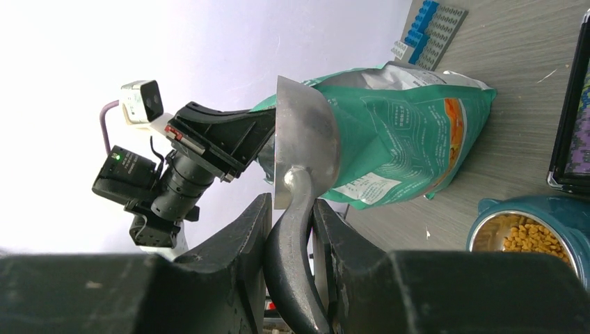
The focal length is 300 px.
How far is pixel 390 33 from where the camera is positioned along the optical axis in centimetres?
86.2

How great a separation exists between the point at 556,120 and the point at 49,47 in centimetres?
95.6

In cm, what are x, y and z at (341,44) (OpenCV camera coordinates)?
(12.4, -34.3, 83.2)

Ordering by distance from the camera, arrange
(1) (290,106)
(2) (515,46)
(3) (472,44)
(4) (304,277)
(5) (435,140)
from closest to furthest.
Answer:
(4) (304,277), (1) (290,106), (5) (435,140), (2) (515,46), (3) (472,44)

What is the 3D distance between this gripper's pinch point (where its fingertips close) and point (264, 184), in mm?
719

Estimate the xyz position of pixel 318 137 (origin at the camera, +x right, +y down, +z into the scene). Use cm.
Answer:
(1.2, -1.7, 16.9)

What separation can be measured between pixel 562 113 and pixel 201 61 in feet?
2.345

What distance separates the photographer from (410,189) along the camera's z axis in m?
0.378

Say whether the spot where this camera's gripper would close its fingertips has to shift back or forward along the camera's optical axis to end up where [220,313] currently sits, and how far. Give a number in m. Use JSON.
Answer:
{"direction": "back", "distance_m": 0.093}

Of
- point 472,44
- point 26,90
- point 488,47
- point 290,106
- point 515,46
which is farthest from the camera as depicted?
point 26,90

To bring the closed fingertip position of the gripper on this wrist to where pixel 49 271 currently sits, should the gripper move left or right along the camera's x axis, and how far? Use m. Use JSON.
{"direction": "left", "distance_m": 0.024}

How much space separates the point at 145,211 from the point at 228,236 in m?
0.351

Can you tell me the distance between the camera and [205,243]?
0.291 ft

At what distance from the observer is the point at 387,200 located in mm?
391

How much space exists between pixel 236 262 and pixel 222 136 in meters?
0.297

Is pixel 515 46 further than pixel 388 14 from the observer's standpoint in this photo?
No

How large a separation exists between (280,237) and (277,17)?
0.788m

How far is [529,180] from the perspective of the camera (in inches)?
15.19

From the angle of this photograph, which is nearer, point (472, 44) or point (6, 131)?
point (472, 44)

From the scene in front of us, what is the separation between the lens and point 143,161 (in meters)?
0.368

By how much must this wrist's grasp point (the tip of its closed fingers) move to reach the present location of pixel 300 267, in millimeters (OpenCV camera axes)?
(5, 16, -50)

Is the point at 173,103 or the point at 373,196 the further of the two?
the point at 173,103

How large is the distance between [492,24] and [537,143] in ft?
0.782

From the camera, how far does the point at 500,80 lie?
462 millimetres

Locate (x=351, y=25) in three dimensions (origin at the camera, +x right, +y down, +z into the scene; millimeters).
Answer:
(150, -394, 828)

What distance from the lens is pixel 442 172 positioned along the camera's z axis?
383mm

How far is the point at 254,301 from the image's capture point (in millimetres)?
91
